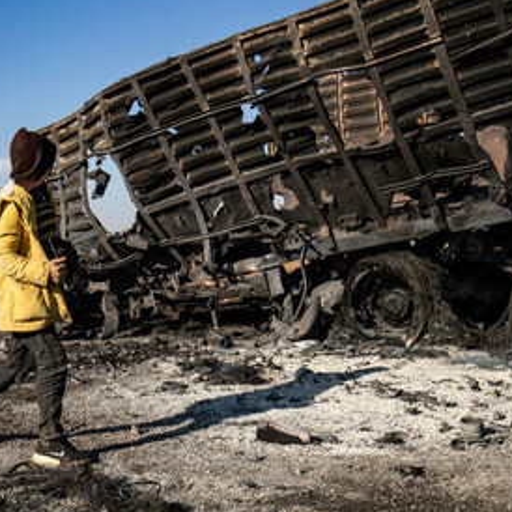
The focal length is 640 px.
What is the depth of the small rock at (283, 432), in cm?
403.9
